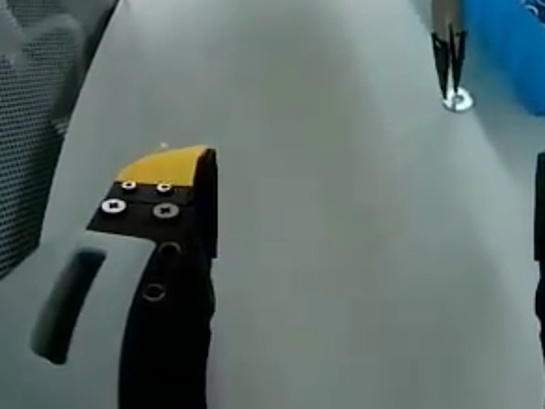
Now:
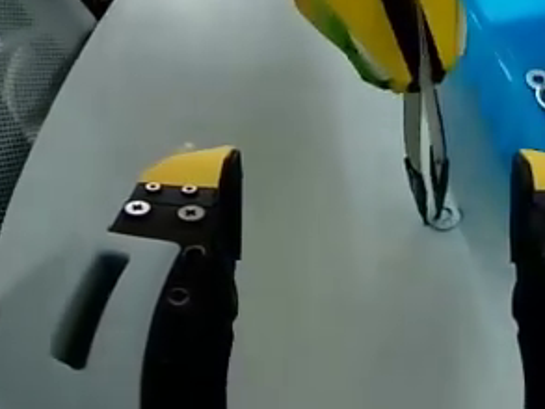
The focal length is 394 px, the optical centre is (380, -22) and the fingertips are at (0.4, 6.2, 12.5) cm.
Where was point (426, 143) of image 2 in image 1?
[448, 18]
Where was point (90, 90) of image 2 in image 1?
[122, 55]
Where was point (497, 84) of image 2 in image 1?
[486, 4]
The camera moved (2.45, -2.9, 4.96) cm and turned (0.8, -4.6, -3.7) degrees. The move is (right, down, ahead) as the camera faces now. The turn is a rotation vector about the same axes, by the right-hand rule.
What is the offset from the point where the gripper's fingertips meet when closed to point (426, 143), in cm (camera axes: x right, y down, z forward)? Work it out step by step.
In image 1: (448, 18)
Lens distortion: too large to triangulate
Depth ≈ 11.8 cm
Right of the camera ≈ 1.5 cm
Down from the camera ≈ 5.3 cm
From the fingertips = (right, down, depth) - fingertips = (1.5, 5.3, 11.8) - (0.4, 6.2, 12.5) = (1.1, -0.9, -0.7) cm
If I closed now, would that point be between the fingertips? yes
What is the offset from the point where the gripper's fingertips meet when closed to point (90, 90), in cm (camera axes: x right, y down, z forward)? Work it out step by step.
In image 1: (122, 55)
Lens distortion: too large to triangulate
Depth ≈ 20.8 cm
Right of the camera ≈ -19.8 cm
Down from the camera ≈ 7.6 cm
From the fingertips = (right, down, depth) - fingertips = (-19.8, 7.6, 20.8) - (0.4, 6.2, 12.5) = (-20.2, 1.4, 8.3) cm
If I closed now, would that point be between the fingertips? no
